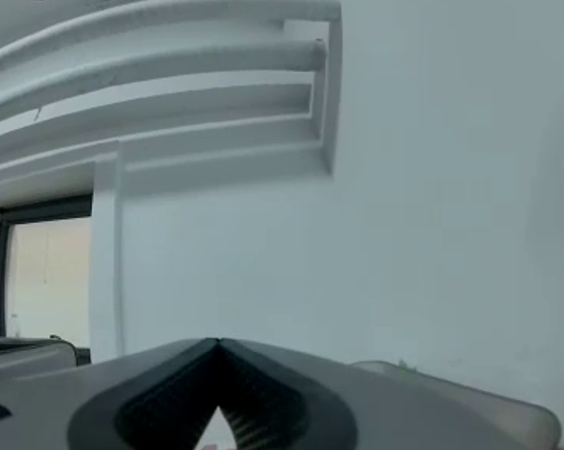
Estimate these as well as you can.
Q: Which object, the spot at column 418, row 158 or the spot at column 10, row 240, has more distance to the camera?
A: the spot at column 10, row 240
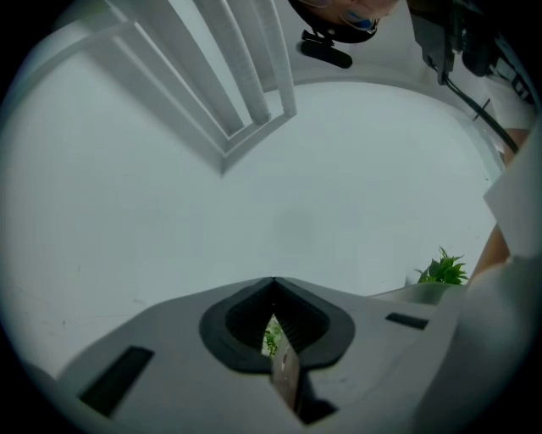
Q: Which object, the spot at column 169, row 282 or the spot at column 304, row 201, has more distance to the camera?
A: the spot at column 304, row 201
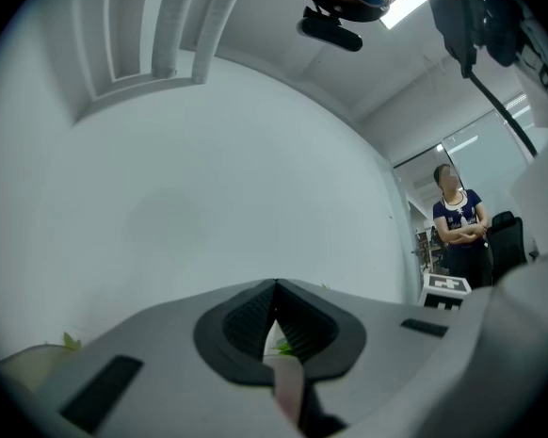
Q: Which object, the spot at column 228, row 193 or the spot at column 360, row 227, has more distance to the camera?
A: the spot at column 360, row 227
